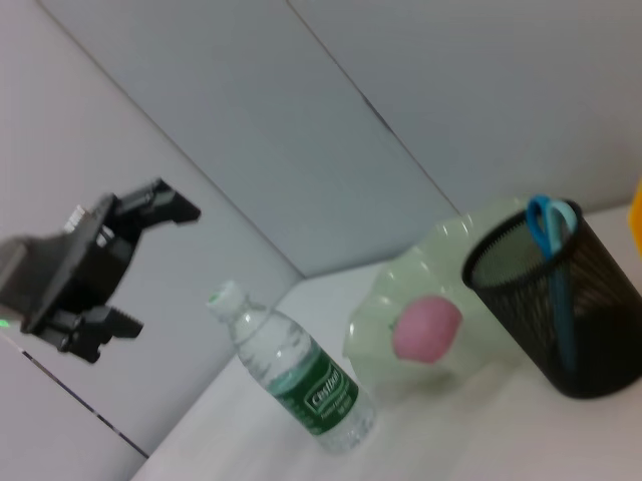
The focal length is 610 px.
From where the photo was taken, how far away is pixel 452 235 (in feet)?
1.99

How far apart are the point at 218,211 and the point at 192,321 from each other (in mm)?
178

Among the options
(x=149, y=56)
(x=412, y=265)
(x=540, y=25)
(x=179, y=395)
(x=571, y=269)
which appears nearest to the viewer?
(x=571, y=269)

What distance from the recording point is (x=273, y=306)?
1.01 metres

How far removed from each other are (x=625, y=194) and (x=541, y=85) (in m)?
0.12

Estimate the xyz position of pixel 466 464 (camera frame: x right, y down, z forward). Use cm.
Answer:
(9.4, 15.1, 41.5)

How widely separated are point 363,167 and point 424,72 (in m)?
0.18

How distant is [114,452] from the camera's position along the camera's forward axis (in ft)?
2.87

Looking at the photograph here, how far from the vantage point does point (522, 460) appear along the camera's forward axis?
1.258 ft

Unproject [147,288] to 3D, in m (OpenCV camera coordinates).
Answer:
(-0.271, 0.069, 0.919)

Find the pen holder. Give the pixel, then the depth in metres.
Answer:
[562,312], 0.360 metres

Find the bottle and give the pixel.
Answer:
(302, 385)

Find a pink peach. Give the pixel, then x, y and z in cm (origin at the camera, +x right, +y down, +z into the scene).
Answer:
[426, 329], at (8.0, 7.1, 49.2)

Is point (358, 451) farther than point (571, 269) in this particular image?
Yes

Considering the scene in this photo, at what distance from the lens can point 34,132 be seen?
2.834 feet

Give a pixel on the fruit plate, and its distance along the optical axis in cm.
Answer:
(471, 230), 59.2 cm

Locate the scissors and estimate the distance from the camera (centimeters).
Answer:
(551, 225), 37.5 centimeters

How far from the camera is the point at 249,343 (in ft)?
1.65

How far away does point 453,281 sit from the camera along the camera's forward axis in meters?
0.60

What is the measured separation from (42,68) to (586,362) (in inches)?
32.41

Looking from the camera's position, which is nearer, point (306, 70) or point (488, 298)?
point (488, 298)

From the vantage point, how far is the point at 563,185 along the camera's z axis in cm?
56.3
